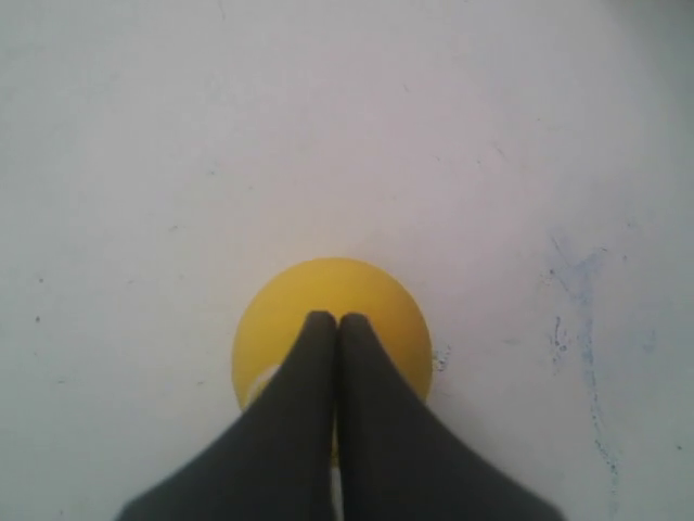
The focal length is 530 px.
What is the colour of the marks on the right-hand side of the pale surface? The marks are blue.
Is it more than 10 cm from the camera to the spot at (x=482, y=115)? Yes
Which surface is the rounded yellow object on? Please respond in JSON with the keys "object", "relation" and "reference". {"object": "rounded yellow object", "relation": "on", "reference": "pale surface"}
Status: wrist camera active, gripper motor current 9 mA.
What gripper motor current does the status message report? 9 mA
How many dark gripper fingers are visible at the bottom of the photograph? Two gripper fingers
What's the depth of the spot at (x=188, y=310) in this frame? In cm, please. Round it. 20 cm
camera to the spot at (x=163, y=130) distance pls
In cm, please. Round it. 20 cm
